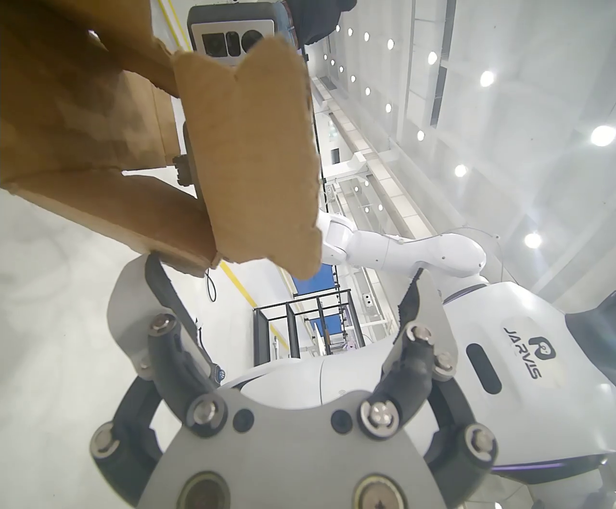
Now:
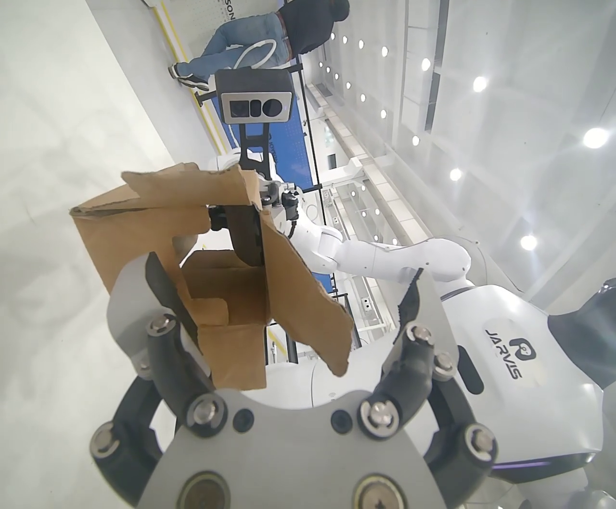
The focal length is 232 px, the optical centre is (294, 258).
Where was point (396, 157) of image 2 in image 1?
[401, 152]
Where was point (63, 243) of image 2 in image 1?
[62, 230]
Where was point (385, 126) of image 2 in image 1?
[389, 120]
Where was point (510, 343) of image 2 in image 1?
[529, 342]
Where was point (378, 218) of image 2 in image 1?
[380, 213]
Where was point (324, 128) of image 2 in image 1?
[328, 122]
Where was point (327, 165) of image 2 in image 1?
[330, 159]
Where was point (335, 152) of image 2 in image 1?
[339, 146]
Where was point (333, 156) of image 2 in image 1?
[336, 151]
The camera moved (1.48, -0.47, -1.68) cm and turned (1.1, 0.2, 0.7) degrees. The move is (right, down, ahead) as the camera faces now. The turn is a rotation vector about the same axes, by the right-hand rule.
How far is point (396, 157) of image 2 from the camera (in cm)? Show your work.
In image 1: (401, 152)
Lens distortion: small
Without the rotation = (401, 152) rotated by (-1.1, -0.2, -0.7) degrees = (398, 156)
Parallax in x = 398 - 396 = 2 px, too small to triangulate
Depth by eye ≈ 472.8 cm
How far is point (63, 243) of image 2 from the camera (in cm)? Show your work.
In image 1: (62, 230)
Lens distortion: too large to triangulate
Depth by eye ≈ 23.2 cm
